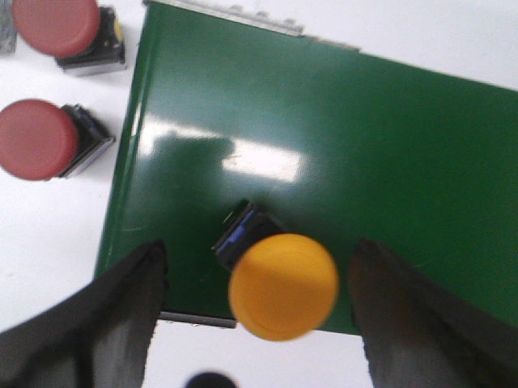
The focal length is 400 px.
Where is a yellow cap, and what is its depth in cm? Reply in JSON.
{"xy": [283, 288], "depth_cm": 14.9}
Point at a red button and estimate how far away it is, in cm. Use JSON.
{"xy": [38, 133], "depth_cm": 18.7}
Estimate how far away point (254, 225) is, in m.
0.188
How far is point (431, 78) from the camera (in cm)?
21.4
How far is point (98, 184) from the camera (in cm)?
26.2
